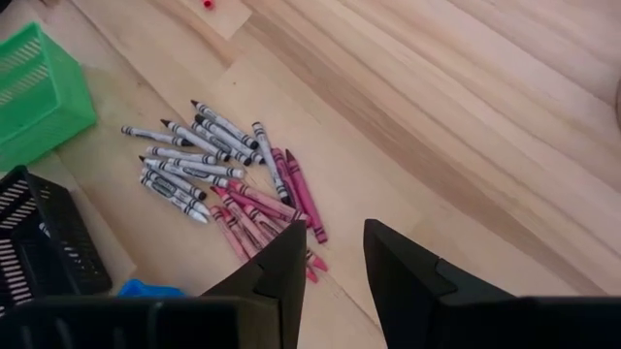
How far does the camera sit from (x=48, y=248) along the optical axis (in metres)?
0.34

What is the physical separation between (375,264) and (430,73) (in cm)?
24.3

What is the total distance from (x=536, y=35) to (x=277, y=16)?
240 millimetres

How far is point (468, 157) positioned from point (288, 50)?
0.20 metres

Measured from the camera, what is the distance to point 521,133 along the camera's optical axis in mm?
258

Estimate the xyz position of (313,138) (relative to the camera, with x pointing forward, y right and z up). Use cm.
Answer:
(29.8, 0.5, 3.7)

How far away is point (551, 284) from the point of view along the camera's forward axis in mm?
236

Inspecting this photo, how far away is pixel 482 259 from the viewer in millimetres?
249

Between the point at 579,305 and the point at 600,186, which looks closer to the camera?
the point at 579,305

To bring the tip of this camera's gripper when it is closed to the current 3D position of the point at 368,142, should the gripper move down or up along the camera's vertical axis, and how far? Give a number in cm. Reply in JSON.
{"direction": "up", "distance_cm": 4.9}

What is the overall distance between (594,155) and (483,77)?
4.09 inches

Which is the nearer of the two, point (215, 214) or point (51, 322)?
point (51, 322)

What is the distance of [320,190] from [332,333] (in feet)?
0.40

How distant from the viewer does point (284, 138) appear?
0.998 feet

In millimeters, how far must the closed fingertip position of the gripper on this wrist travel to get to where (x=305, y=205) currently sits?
173

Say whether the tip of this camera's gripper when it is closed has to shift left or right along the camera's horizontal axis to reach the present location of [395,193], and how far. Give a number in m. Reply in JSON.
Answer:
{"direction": "right", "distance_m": 0.065}

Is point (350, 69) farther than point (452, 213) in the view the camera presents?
Yes

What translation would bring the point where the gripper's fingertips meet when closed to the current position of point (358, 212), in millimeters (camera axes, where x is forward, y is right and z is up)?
(168, 34, -13)

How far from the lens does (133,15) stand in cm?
37.4

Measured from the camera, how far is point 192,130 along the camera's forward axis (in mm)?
329

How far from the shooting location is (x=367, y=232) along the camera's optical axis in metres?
0.10

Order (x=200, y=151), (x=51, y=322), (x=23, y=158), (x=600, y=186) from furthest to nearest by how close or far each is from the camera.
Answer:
1. (x=23, y=158)
2. (x=200, y=151)
3. (x=600, y=186)
4. (x=51, y=322)

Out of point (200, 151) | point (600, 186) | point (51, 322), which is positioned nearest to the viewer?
point (51, 322)

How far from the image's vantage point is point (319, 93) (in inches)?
11.96

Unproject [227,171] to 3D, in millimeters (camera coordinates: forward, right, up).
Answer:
(304, -78, 6)

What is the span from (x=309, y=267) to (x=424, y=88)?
0.19 meters

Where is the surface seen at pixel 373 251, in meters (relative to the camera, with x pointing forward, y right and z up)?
(0.093, 0.019, -0.022)
